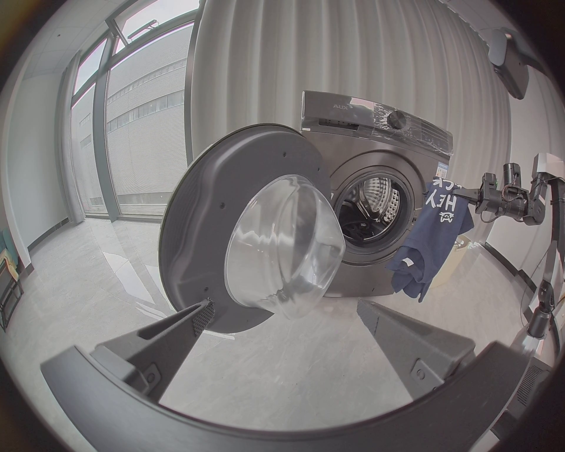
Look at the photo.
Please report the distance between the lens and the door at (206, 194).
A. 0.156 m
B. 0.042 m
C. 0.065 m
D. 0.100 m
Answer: A.
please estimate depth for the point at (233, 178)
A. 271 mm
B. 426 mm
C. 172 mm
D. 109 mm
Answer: C.
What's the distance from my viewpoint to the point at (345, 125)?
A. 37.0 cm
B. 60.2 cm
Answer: A.
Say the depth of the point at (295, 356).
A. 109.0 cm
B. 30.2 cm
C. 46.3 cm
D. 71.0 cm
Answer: C.
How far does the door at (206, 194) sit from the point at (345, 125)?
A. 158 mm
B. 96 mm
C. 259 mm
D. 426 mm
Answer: D.
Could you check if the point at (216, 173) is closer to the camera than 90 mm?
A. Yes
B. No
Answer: B.
